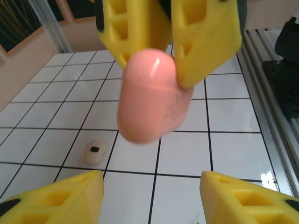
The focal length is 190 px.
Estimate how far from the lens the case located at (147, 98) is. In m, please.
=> 0.073
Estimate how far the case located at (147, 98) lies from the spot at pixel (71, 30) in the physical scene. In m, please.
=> 0.826
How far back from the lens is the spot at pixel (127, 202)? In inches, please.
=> 12.4
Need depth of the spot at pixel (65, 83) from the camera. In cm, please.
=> 60.7
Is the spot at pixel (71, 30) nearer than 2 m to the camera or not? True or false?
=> True.
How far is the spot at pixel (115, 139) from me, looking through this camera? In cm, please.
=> 41.1
